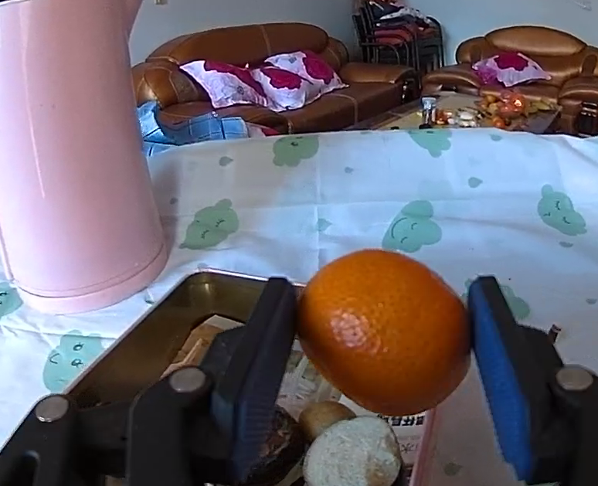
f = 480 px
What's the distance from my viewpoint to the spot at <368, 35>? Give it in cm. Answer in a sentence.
In camera coordinates, the spot at <368, 35> has a depth of 386.0 centimeters.
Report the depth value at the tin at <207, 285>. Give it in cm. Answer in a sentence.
The depth at the tin at <207, 285> is 27.4 centimeters.
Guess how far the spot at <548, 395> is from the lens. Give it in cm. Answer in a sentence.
The spot at <548, 395> is at a depth of 7.2 centimeters.
